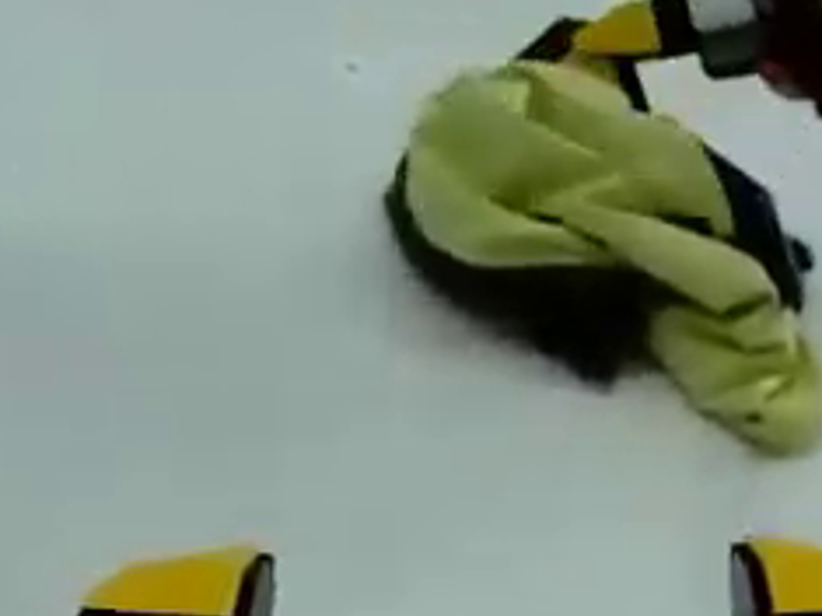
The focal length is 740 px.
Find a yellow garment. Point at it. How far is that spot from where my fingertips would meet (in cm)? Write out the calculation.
Where the fingertips would meet: at (506, 500), depth ≈ 12.4 cm
Yellow garment: at (533, 166), depth ≈ 34.4 cm
Forward = object depth − fingertip depth = 34.4 − 12.4 = 22.0 cm
Right of the fingertips ≈ 0.8 cm
Down from the fingertips ≈ -7.3 cm
Distance = √(forward² + right² + down²) = √(22.0² + 0.8² + (-7.3)²) = 23.2 cm
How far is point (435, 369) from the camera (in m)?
0.326
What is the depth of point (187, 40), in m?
0.585
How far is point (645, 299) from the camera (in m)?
0.358
